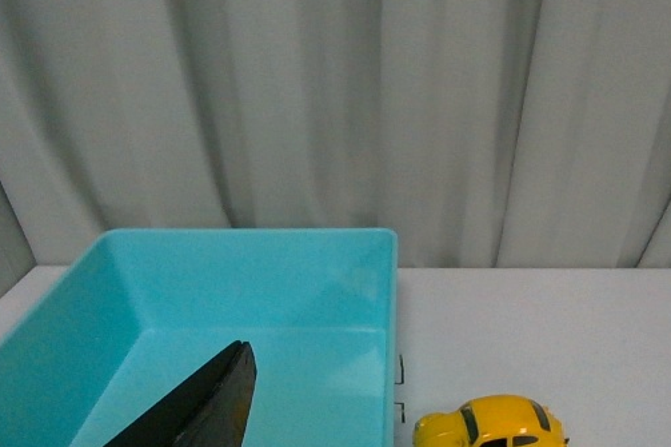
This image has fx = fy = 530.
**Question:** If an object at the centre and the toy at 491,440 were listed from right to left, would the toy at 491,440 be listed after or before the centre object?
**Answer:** Before

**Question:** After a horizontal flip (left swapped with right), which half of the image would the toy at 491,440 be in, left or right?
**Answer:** Left

